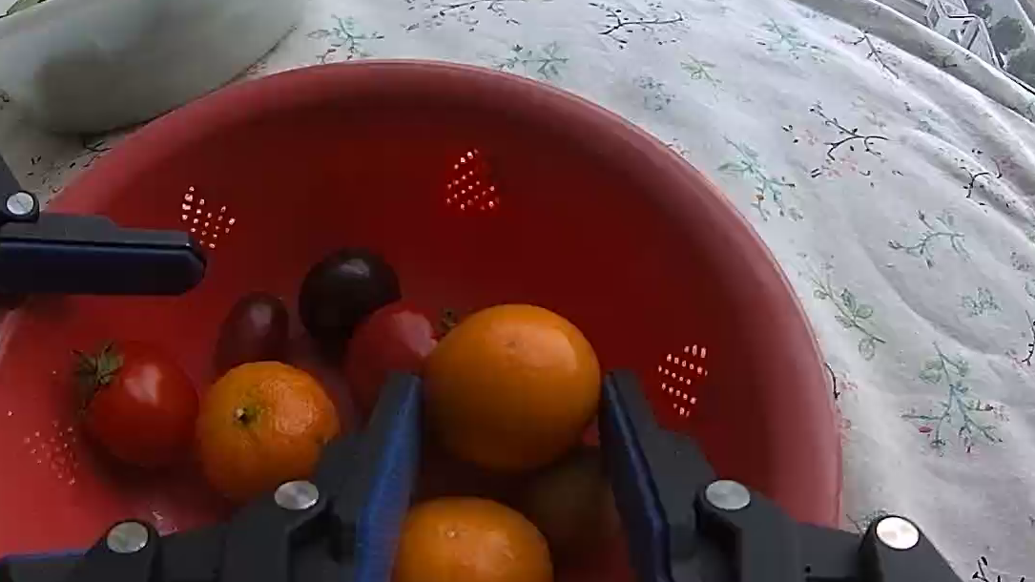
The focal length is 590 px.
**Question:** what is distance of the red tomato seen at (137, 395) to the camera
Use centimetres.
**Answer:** 11.4 cm.

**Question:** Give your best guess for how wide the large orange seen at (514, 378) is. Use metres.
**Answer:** 0.034 m.

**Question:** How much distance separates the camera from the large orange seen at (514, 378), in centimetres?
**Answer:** 10.6 cm.

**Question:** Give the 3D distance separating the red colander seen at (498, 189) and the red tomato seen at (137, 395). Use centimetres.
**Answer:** 10.8 cm.

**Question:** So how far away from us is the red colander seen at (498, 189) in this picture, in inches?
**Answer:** 6.3 in.

